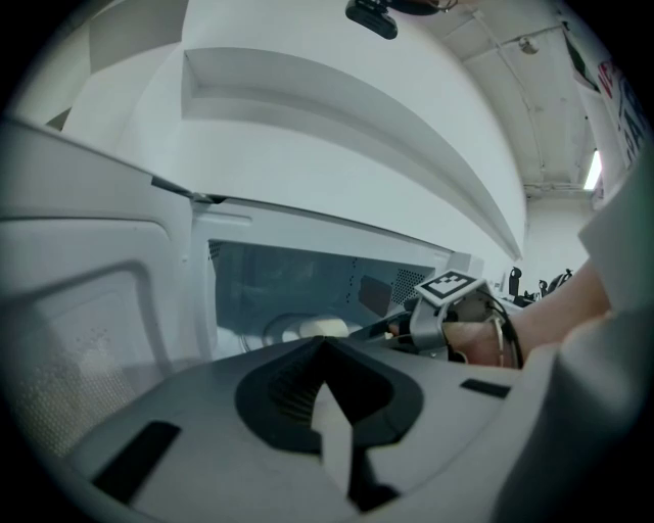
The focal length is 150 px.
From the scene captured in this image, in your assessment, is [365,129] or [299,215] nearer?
[299,215]

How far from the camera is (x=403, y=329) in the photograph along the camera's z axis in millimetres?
153

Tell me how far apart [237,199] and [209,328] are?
0.120 m

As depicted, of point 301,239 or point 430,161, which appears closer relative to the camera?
point 301,239

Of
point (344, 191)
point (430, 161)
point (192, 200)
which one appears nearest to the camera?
point (192, 200)

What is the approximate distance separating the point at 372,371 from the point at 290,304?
0.351 metres

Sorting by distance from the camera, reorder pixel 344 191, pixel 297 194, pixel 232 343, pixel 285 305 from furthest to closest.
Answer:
1. pixel 344 191
2. pixel 297 194
3. pixel 285 305
4. pixel 232 343

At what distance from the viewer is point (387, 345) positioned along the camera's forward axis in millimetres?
151

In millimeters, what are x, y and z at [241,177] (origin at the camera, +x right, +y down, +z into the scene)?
(-240, -242, 372)

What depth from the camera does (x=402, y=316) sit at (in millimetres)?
167

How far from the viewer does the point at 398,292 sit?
0.881 ft

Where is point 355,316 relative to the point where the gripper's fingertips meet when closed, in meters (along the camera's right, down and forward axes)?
(0.064, 0.084, 0.267)

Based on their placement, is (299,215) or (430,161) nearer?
(299,215)

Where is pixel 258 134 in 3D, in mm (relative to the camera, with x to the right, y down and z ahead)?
(-205, -384, 360)

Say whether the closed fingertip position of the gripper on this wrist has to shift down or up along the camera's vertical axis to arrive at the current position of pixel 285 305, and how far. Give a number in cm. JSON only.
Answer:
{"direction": "down", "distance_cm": 5.8}

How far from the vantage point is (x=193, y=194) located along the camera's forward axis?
0.081 meters

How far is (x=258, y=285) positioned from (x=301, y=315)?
132mm

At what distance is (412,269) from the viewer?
24.5 centimetres

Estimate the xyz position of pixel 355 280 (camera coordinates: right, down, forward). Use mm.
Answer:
(76, 48, 405)

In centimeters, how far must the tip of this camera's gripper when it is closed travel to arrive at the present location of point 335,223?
9.2

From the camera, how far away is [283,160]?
403mm

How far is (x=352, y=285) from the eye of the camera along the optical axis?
415mm

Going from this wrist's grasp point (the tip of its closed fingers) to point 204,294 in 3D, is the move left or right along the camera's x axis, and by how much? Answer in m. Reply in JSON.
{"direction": "left", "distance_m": 0.111}

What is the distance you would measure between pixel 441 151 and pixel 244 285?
0.911 metres

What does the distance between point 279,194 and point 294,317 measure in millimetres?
341

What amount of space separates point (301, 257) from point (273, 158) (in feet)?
1.012

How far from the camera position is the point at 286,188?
422mm
